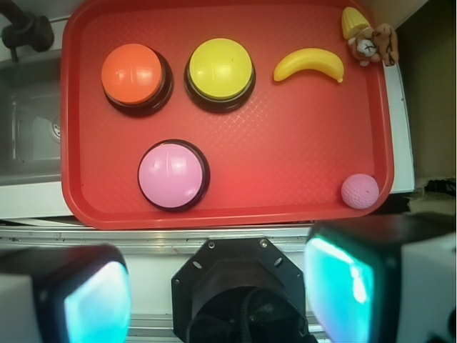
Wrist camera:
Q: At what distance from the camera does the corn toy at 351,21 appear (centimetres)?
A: 27.9
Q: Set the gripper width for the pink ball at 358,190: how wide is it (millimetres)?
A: 42
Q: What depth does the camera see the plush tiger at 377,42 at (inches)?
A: 10.3
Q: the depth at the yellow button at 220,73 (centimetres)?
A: 26.2
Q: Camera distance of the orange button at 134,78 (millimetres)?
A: 264
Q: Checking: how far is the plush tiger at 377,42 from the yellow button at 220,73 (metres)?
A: 0.193
